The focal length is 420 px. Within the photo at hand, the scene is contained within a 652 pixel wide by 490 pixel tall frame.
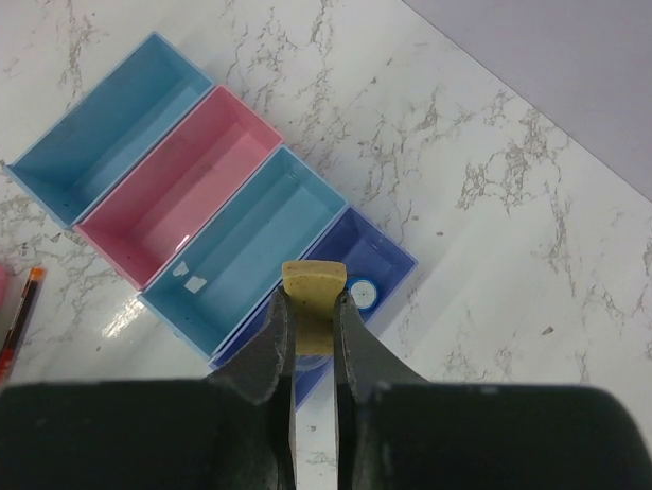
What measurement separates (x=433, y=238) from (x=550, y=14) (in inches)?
8.90

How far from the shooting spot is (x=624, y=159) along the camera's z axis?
410 millimetres

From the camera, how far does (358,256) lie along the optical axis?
1.316 feet

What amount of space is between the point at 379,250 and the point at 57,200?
0.933 ft

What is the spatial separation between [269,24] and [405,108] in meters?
0.17

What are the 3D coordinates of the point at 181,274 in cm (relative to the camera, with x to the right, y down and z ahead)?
(-12.9, 2.6, 36.9)

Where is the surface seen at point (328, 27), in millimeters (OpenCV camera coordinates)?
(2, -228, 432)

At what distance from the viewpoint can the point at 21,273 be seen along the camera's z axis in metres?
0.39

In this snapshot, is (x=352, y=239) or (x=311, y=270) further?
(x=352, y=239)

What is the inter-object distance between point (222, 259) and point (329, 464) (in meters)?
0.21

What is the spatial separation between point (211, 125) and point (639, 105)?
383 millimetres

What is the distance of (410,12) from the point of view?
1.441 ft

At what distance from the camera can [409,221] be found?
0.41 m

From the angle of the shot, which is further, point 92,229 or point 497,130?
point 497,130

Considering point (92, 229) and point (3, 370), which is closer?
point (92, 229)

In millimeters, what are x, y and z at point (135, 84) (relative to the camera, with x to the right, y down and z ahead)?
(-171, -144, 368)

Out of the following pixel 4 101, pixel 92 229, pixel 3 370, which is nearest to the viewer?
pixel 92 229

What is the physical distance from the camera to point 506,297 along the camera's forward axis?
40.7 cm

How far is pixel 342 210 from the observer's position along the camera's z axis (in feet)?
1.09

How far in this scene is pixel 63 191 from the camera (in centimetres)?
38.3

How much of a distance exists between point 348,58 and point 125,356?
1.203ft

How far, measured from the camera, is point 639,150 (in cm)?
39.4

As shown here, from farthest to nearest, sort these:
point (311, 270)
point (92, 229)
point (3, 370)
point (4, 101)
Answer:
1. point (4, 101)
2. point (3, 370)
3. point (92, 229)
4. point (311, 270)
